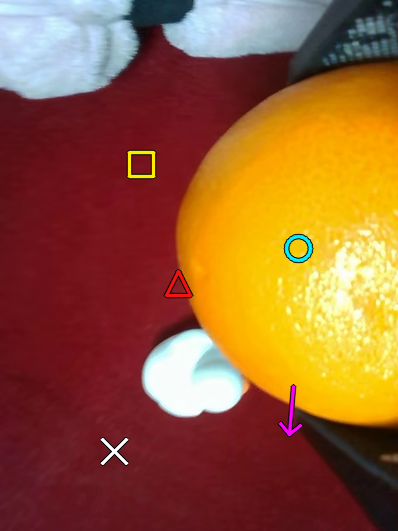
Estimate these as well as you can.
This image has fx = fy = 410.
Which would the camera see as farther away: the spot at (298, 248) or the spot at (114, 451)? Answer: The spot at (114, 451)
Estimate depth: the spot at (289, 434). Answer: Approx. 272 millimetres
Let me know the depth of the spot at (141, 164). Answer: Approx. 223 millimetres
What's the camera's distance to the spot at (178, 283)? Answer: Approx. 236 millimetres
